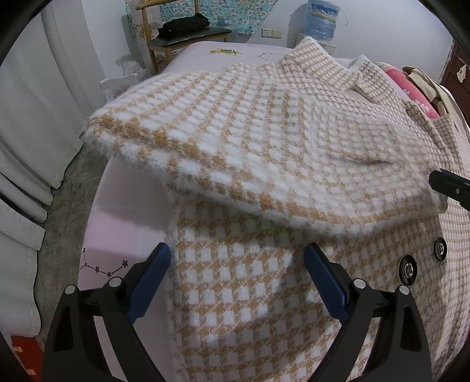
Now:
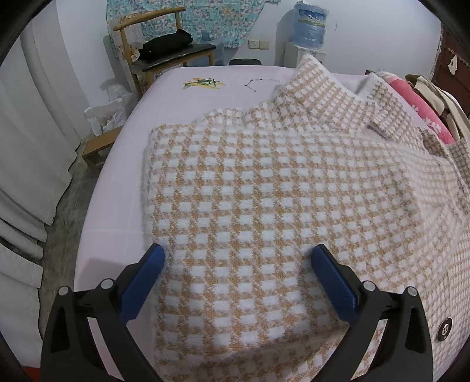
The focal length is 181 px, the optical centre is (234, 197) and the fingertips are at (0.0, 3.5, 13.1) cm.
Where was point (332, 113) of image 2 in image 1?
[322, 74]
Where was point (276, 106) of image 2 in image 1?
[281, 65]
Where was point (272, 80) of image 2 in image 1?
[280, 55]
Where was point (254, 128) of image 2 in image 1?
[265, 73]
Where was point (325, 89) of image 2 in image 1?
[319, 59]
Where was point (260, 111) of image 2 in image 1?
[269, 66]
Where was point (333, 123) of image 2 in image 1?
[322, 79]
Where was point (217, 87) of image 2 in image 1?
[237, 55]
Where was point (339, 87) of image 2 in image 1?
[331, 60]
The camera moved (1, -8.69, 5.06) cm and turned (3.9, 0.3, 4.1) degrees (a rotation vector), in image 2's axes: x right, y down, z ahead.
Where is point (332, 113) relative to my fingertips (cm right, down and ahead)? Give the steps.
Match in image 1: (322, 74)
Lens distortion: too large to triangulate
Depth ≈ 16.3 cm
Right of the camera ≈ 10.7 cm
Down from the camera ≈ -9.2 cm
From the fingertips = (right, down, depth) - fingertips = (10.7, -9.2, 16.3) - (0.0, 3.5, 13.1) = (10.7, -12.7, 3.2) cm
Between the fingers? no
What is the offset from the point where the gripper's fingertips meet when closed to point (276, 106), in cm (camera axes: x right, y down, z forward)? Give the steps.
Match in image 1: (281, 65)
Lens distortion: too large to triangulate
Depth ≈ 16.6 cm
Right of the camera ≈ 4.3 cm
Down from the camera ≈ -9.3 cm
From the fingertips = (right, down, depth) - fingertips = (4.3, -9.3, 16.6) - (0.0, 3.5, 13.1) = (4.3, -12.8, 3.5) cm
Between the fingers? no
